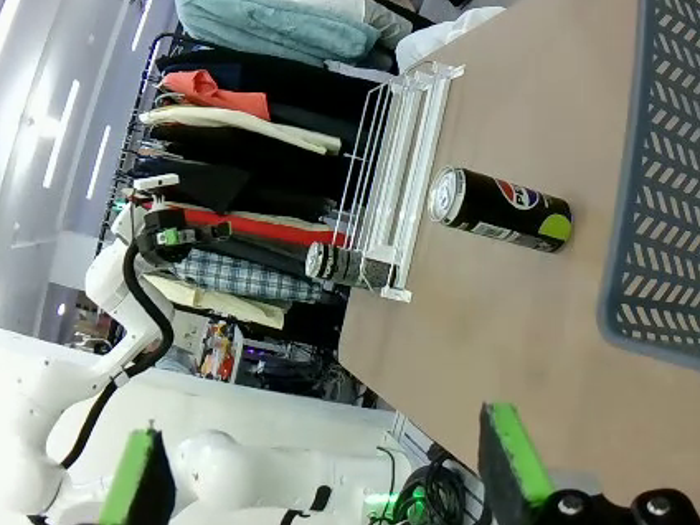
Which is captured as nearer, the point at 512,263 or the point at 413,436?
the point at 512,263

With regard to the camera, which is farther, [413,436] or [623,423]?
[413,436]

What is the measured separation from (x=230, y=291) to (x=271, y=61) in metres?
0.648

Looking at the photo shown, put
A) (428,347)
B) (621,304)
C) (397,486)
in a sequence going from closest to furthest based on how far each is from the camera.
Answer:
1. (621,304)
2. (428,347)
3. (397,486)

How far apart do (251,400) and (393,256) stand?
2.943 feet

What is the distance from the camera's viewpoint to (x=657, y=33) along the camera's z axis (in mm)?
327

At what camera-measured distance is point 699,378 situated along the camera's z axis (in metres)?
0.379

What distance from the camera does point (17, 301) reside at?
168.46 inches

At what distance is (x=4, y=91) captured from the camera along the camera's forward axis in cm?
327.7

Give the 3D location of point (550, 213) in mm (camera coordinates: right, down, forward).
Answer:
(194, -45, 554)

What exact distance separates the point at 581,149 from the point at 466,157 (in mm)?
260

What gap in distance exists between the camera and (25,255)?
4.278 m

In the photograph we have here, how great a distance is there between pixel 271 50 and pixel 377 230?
82.6cm

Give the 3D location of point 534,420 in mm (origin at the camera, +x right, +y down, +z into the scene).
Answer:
(179, 155, 552)

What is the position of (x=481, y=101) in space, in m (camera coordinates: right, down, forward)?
(0.184, -0.223, 0.801)

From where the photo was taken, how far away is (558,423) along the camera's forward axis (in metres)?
0.519

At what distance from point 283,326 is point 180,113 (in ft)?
2.553

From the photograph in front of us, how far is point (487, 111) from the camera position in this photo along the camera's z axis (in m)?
0.780

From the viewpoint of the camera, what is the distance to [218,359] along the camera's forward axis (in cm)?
275.7

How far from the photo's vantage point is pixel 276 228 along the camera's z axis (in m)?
1.599

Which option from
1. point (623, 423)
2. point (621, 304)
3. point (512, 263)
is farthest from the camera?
point (512, 263)

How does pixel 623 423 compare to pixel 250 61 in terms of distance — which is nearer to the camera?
pixel 623 423

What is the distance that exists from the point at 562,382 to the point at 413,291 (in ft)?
1.251
